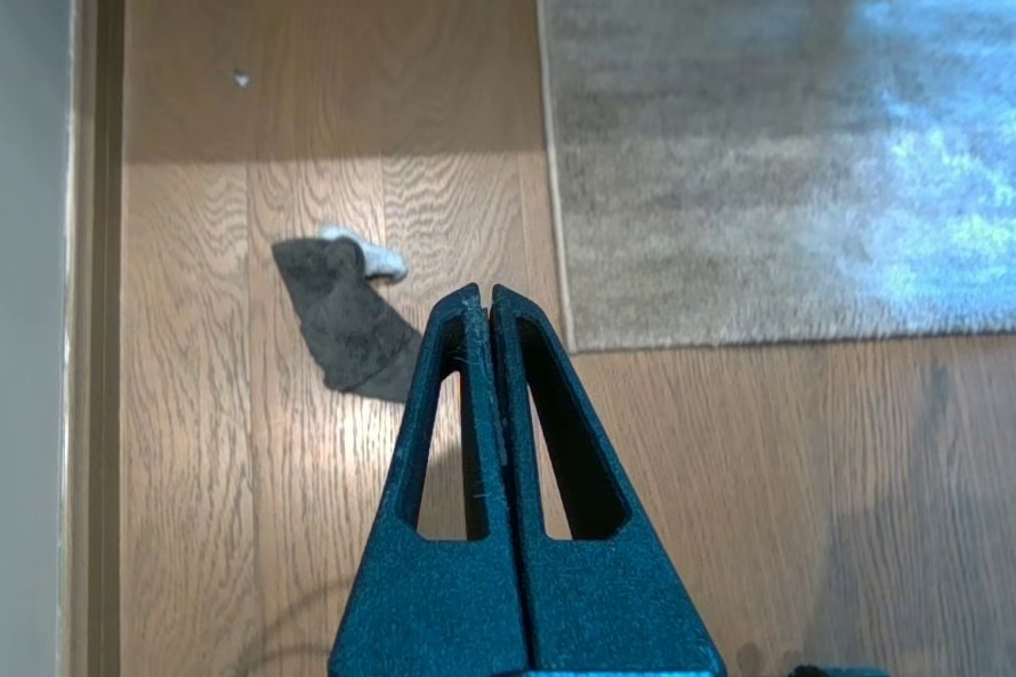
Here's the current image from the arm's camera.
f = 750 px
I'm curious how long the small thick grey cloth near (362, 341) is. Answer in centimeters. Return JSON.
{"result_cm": 15.4}

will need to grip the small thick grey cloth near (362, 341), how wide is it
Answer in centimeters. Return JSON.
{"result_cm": 7.3}

